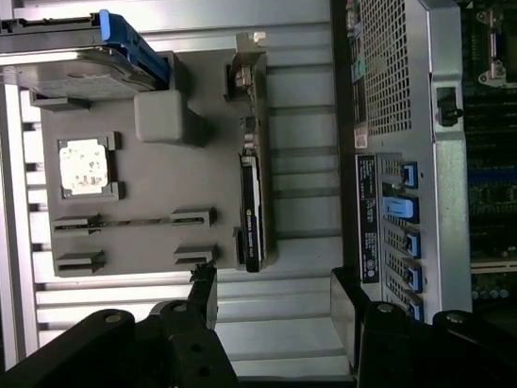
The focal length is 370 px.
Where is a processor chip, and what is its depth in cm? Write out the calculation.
Position in the image: (83, 161)
Edge pixels: (82, 139), (85, 194)
Apparent size = sqrt((85 - 82)^2 + (194 - 139)^2) = 55 px
Real size: about 5.1 cm
Distance = focal length * real size / apparent size = 370 * 5.1 / 55 = 34.3 cm
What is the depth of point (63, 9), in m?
0.36
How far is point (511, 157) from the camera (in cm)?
33.5
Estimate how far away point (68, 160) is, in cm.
34.2
